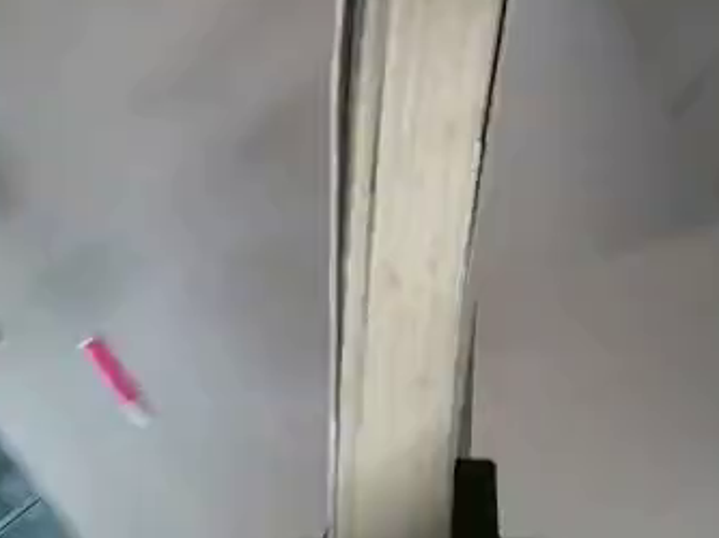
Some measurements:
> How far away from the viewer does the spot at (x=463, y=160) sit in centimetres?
8.4
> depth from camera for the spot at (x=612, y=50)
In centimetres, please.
41.2
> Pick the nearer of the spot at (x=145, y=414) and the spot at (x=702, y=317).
spot at (x=702, y=317)
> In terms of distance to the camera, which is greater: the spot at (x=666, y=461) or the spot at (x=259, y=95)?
spot at (x=259, y=95)
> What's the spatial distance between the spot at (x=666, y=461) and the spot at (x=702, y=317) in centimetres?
13.1
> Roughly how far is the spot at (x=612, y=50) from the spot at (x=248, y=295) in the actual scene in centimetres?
47.4
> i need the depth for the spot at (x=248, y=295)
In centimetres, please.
80.2
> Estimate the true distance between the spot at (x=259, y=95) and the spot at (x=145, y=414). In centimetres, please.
64.6
